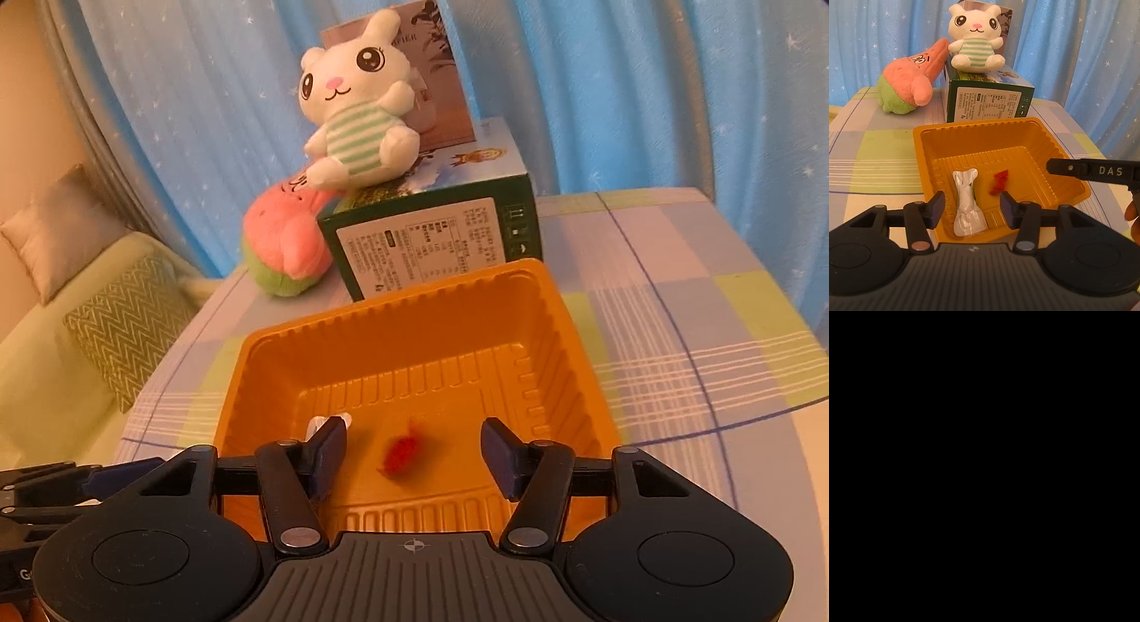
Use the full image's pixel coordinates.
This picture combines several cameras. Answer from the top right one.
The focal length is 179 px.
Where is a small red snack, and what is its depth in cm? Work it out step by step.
Location: (999, 183)
Edges: (996, 195), (1003, 170)
Size in pixels = √((1003 - 996)² + (195 - 170)²) = 26 px
Real size ≈ 4.8 cm
Depth = focal length × real size / size in pixels = 179 × 4.8 / 26 = 33.0 cm
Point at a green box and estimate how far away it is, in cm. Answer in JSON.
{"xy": [989, 100], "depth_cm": 39.5}
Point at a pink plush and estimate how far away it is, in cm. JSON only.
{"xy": [910, 79], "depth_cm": 38.5}
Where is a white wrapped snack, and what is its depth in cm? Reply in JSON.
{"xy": [969, 208], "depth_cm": 25.7}
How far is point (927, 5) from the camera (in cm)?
51.3
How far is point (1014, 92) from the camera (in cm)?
39.3
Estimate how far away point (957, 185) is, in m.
0.29
